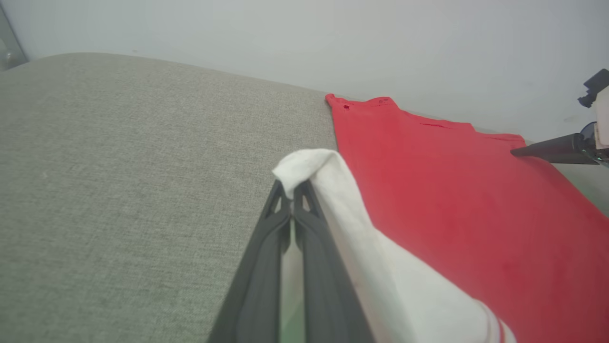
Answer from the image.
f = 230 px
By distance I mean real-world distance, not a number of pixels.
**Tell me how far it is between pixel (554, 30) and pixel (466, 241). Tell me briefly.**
roughly 60.6 cm

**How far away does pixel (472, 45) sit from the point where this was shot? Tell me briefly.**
Maybe 48.8 cm.

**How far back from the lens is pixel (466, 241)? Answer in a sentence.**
I'd estimate 18.9 cm.

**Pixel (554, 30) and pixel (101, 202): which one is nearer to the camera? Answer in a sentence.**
Pixel (101, 202) is closest.

